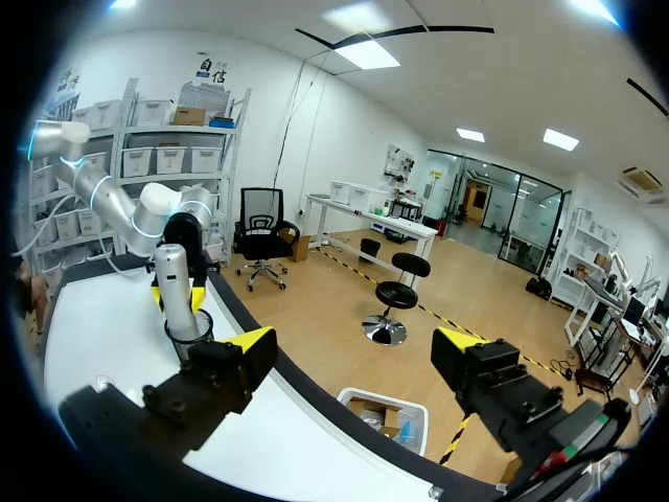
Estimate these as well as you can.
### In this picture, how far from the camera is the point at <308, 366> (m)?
1.24 meters

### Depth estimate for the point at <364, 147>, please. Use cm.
360 centimeters

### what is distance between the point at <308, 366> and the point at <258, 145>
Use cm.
232 centimeters

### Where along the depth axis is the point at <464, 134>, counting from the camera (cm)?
402 centimeters

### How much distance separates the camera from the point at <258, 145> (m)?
2.20 meters

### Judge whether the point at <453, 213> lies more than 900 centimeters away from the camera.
no

